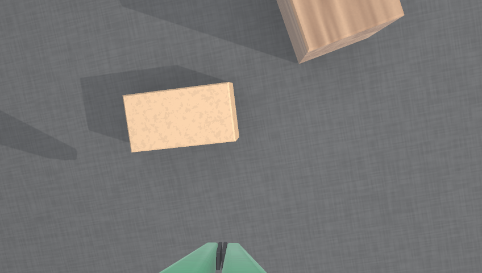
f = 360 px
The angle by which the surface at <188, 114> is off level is 0°.
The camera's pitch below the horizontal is 81°.
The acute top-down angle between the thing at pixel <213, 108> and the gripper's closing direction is 7°.
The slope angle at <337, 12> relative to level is 0°.
